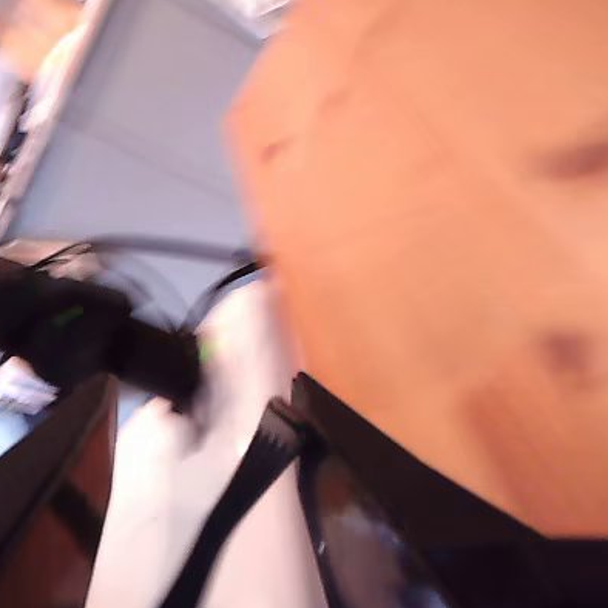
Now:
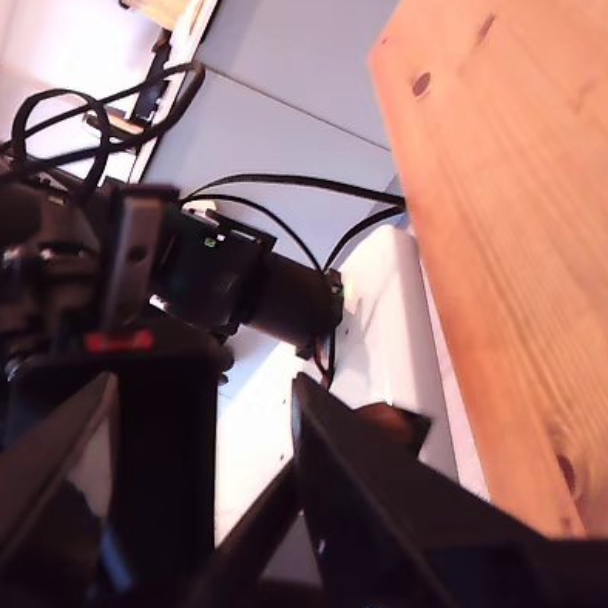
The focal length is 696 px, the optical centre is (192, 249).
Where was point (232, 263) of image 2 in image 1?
[93, 331]
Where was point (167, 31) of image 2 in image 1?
[23, 84]
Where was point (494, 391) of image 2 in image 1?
hidden
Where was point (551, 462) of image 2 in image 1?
hidden
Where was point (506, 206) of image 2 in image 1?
[352, 273]
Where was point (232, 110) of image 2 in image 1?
[90, 166]
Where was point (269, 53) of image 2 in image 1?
[126, 111]
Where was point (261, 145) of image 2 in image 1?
[119, 201]
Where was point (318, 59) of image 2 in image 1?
[174, 119]
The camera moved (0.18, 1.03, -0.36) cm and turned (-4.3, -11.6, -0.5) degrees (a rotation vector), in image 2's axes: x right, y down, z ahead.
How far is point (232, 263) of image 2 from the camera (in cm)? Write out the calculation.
In image 1: (93, 331)
Lens distortion: small
Corrected for the turn = (93, 331) rotated by (4.3, 11.6, 0.5) degrees = (234, 278)
Parallax in y = 278 - 263 = 15 px
Pixels from centre = 278 - 249 = 29 px
Depth = (focal length * move down - pixels from centre * move ahead) / parallax = (696 * 1.03 - 29 * (-0.36)) / 15 = (716.88 - (-10.44)) / 15 = 727.32 / 15 = 48.5 cm
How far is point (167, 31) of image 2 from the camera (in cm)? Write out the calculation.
In image 1: (23, 84)
Lens distortion: small
Corrected for the turn = (23, 84) rotated by (4.3, 11.6, 0.5) degrees = (167, 32)
Parallax in y = 32 - 31 = 1 px, too small to triangulate
Depth by eye ≈ 260.3 cm
